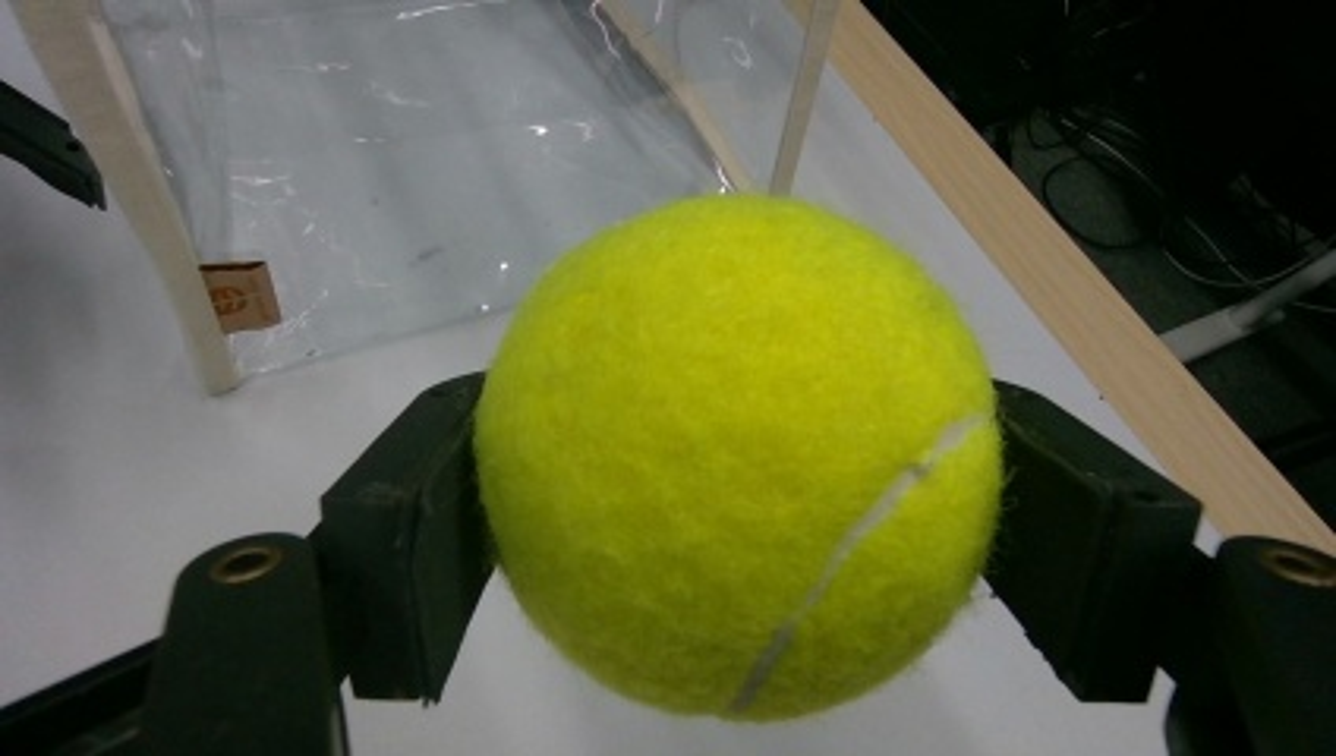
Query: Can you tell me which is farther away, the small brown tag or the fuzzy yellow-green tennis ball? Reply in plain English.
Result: The small brown tag is the more distant one.
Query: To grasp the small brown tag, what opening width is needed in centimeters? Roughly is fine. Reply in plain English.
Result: Close to 2 cm.
